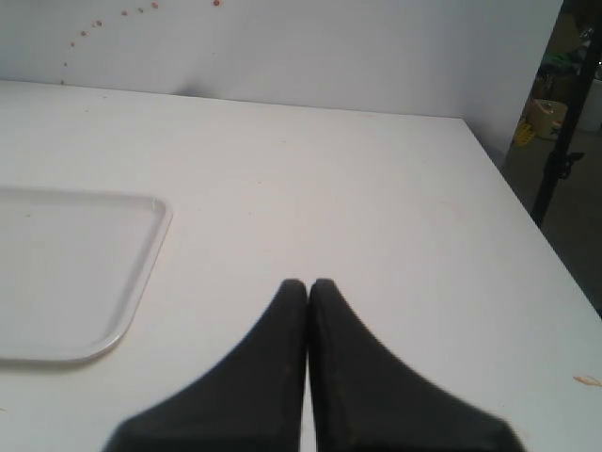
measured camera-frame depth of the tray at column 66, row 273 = 0.372 meters
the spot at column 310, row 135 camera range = 0.630 meters
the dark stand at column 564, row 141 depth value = 0.730 meters
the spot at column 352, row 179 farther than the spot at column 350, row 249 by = 0.108 meters
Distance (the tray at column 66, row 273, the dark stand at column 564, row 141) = 0.715 meters
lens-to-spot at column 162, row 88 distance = 0.703 meters
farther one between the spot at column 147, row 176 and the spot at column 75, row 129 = the spot at column 75, row 129
